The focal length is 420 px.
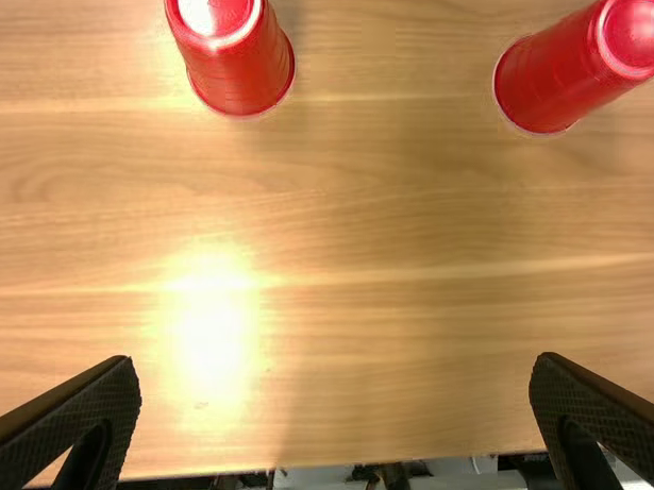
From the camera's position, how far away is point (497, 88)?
378mm

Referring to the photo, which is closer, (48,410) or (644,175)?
(48,410)

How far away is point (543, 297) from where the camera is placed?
1.308 feet

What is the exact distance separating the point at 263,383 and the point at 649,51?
0.396 meters

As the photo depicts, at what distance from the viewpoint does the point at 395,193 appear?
38.3cm

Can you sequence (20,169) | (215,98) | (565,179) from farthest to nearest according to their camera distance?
(565,179)
(20,169)
(215,98)

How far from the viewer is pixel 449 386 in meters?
0.400

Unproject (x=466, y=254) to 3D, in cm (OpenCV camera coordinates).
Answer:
(13.2, 0.9, 39.1)

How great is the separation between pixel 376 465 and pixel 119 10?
1.590 ft

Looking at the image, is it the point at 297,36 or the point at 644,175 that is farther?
the point at 644,175

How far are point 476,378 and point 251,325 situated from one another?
0.729 feet

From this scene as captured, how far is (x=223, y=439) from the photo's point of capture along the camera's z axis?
0.391 metres

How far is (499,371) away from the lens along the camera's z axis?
40.2 cm

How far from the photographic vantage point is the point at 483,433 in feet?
1.330

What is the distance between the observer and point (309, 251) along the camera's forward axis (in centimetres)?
38.3

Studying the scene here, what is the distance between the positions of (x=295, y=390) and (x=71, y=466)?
343 mm

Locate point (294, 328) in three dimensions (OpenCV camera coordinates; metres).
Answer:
(-0.030, 0.078, 0.387)

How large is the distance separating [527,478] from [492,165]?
0.327 metres

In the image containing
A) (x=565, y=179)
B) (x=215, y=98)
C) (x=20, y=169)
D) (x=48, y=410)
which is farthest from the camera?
(x=565, y=179)

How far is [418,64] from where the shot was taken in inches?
14.80

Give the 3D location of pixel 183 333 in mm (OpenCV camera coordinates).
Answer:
(-131, 81, 382)

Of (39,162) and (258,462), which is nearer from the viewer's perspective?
(39,162)

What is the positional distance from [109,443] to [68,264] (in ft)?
1.173
